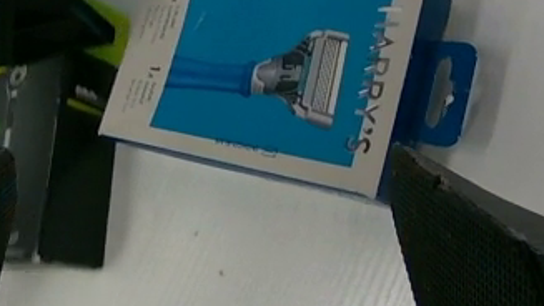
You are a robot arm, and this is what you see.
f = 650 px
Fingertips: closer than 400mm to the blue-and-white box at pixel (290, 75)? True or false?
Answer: true
